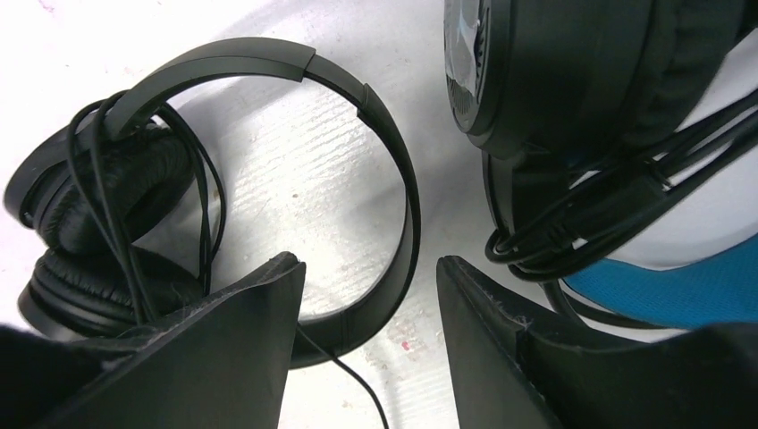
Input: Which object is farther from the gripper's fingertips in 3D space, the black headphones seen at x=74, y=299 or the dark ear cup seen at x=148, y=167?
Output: The black headphones.
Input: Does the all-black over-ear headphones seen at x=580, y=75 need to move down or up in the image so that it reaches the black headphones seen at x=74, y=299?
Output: Down.
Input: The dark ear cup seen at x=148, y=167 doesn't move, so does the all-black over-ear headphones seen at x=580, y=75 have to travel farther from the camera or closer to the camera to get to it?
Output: Farther.
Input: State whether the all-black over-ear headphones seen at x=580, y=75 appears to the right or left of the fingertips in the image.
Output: Right.
